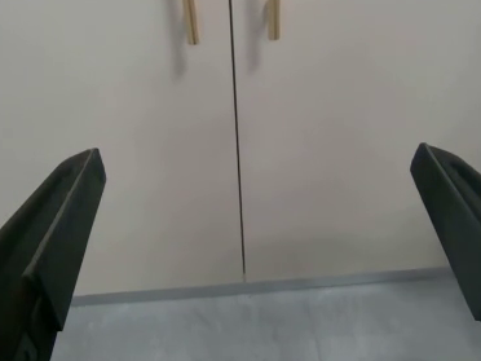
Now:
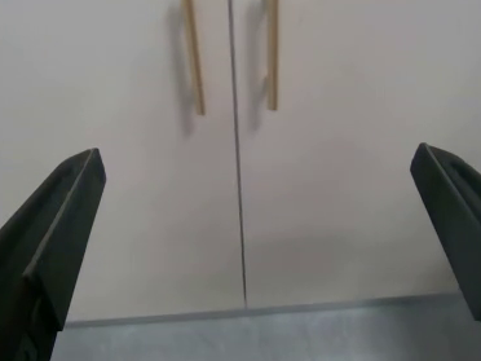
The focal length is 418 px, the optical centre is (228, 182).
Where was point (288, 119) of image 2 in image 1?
[291, 60]
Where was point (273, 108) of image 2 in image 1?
[274, 43]
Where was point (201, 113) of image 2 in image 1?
[193, 47]
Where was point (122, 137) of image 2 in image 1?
[107, 80]
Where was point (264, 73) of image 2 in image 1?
[264, 3]
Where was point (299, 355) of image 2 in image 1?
[302, 334]
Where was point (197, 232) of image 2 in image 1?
[191, 194]
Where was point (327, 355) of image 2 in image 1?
[332, 334]
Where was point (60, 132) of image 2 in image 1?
[39, 74]
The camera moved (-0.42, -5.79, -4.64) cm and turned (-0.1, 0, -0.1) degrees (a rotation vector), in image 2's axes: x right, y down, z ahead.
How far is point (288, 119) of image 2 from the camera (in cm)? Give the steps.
Same point in image 1: (291, 60)
Lens distortion: small
With the camera's turn undone = (291, 60) rotated by (0.1, 0, 0.1) degrees = (291, 59)
Parallax in y = 59 - 119 = -60 px
Pixels from centre = 59 - 182 = -123 px
Depth = (focal length * move down - pixels from centre * move ahead) / parallax = (418 * (-5.79) - (-123) * (-4.64)) / (-60) = (-2420.22 - 570.72) / (-60) = -2990.94 / (-60) = 49.8 cm
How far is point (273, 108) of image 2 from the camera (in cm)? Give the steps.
Same point in image 1: (274, 43)
Lens distortion: small
With the camera's turn undone = (274, 43) rotated by (0.1, 0, 0.1) degrees = (274, 42)
Parallax in y = 42 - 108 = -66 px
Pixels from centre = 42 - 182 = -140 px
Depth = (focal length * move down - pixels from centre * move ahead) / parallax = (418 * (-5.79) - (-140) * (-4.64)) / (-66) = (-2420.22 - 649.6) / (-66) = -3069.82 / (-66) = 46.5 cm
